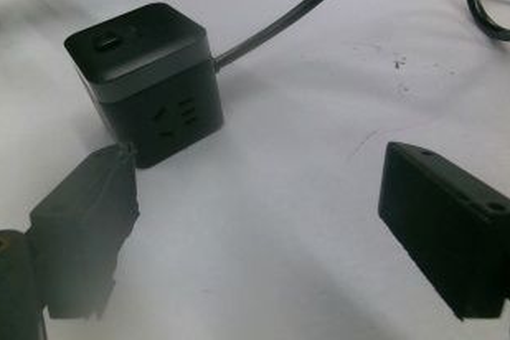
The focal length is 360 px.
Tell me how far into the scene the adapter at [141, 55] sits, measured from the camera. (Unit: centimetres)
15.8 cm
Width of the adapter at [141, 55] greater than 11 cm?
No
